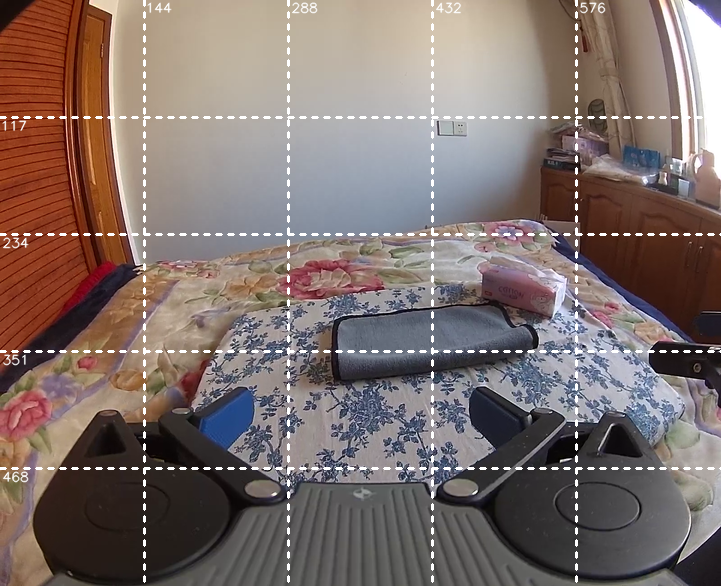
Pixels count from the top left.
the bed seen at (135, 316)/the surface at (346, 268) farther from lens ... surface at (346, 268)
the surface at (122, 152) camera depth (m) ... 1.40
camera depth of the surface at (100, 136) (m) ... 1.22
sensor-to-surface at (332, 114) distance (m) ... 1.50
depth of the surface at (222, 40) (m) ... 1.21
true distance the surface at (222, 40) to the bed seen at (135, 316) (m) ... 1.57
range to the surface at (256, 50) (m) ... 1.28
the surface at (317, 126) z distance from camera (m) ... 1.53
